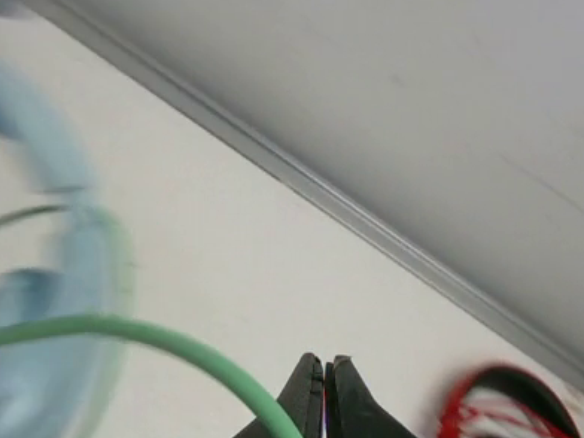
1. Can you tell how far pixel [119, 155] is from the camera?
0.585 meters
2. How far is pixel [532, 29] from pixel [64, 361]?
0.460 meters
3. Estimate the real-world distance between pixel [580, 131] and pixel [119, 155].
0.440 meters
